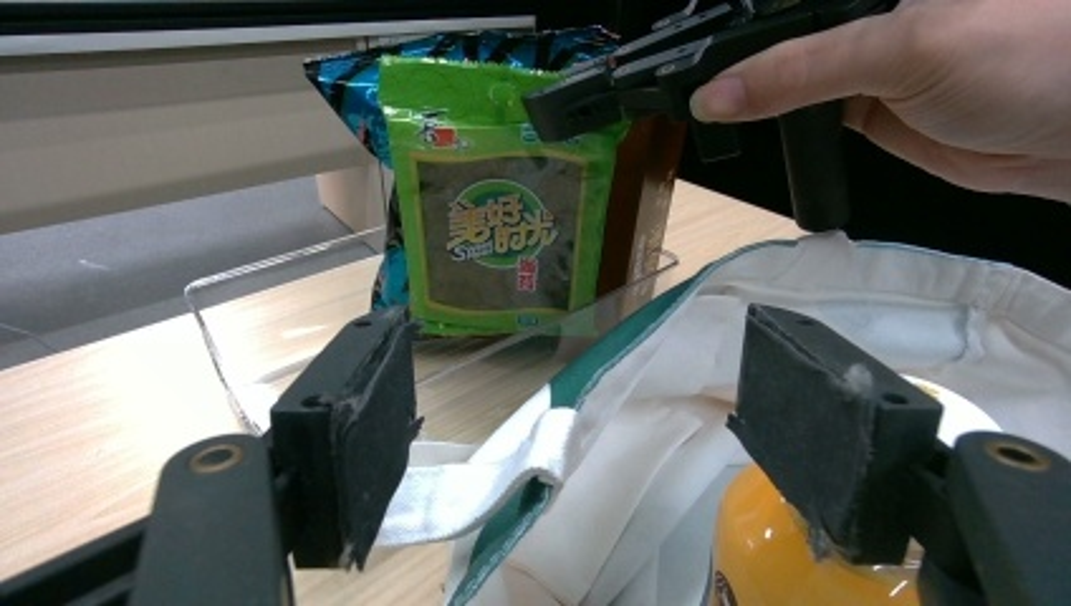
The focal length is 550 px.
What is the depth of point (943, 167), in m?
0.203
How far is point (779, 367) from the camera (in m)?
0.086
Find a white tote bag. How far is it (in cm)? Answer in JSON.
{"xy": [574, 511], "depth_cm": 26.0}
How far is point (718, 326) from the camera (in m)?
0.273
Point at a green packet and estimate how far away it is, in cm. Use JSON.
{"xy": [503, 195], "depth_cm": 27.1}
